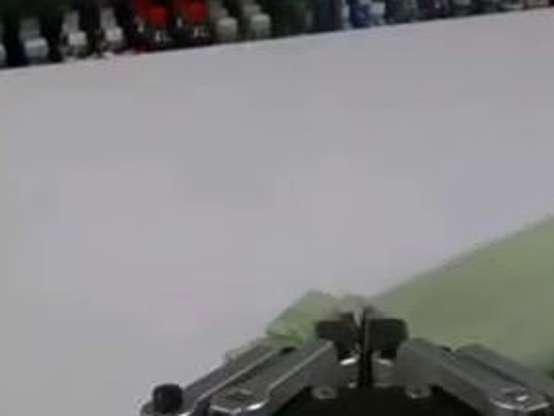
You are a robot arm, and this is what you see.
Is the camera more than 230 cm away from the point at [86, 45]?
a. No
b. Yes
a
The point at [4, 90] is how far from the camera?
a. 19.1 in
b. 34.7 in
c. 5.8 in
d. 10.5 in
a
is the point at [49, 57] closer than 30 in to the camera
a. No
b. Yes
a
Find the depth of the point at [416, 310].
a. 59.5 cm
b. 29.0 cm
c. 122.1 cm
b
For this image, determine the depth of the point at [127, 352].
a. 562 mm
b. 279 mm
b
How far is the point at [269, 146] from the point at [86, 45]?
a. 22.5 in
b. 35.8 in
b
